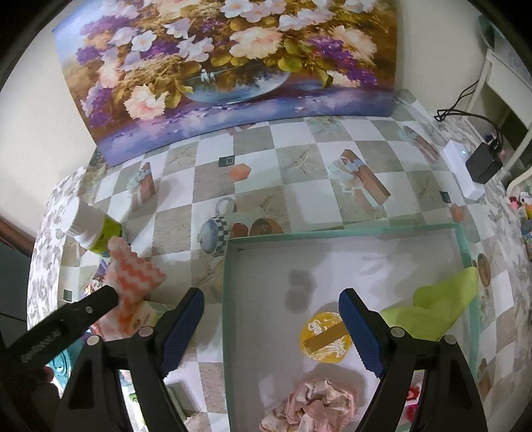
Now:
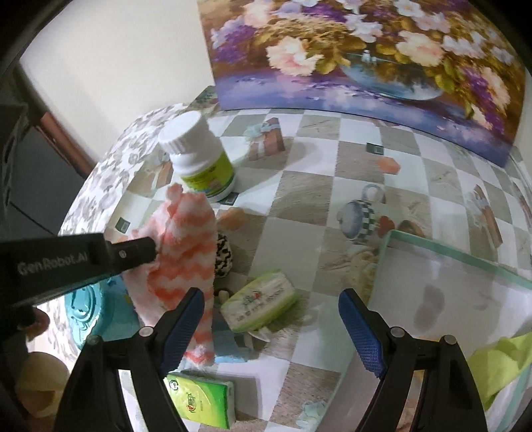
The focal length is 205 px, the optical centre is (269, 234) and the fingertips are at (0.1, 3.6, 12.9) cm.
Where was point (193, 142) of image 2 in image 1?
[81, 224]
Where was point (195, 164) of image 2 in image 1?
[89, 239]
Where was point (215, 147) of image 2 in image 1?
[100, 217]
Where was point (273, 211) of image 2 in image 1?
[154, 251]
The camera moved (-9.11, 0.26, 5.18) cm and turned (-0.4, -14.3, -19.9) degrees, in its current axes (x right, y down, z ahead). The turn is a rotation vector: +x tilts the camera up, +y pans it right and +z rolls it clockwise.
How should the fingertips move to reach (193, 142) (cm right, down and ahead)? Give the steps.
In image 1: (81, 224)
Lens distortion: too large to triangulate
Depth ≈ 16.2 cm
Right of the camera ≈ -6.8 cm
Down from the camera ≈ -8.2 cm
Offset = (right, down, depth) − fingertips = (-6.8, -8.2, 16.2) − (0.1, 3.6, 12.9) = (-6.9, -11.8, 3.3) cm
Between the fingers? no
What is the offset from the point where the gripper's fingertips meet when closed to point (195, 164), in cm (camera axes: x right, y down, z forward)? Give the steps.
In image 1: (89, 239)
Lens distortion: too large to triangulate
Depth ≈ 18.0 cm
Right of the camera ≈ -7.2 cm
Down from the camera ≈ -6.7 cm
Offset = (right, down, depth) − fingertips = (-7.2, -6.7, 18.0) − (0.1, 3.6, 12.9) = (-7.3, -10.3, 5.1) cm
Between the fingers? no
